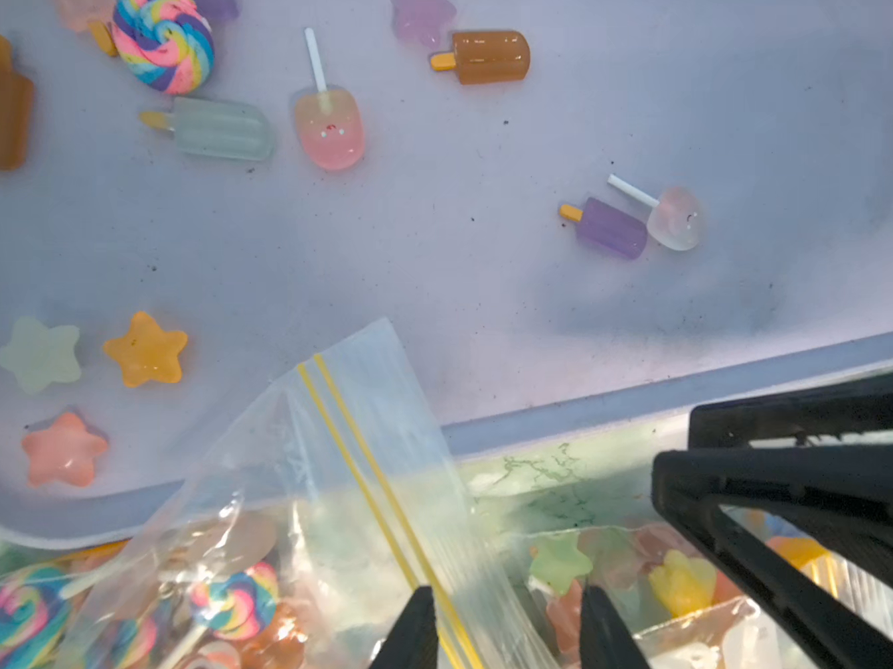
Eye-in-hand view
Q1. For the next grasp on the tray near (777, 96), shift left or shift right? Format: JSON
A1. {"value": "right"}

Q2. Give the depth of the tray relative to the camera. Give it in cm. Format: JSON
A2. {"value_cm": 18.0}

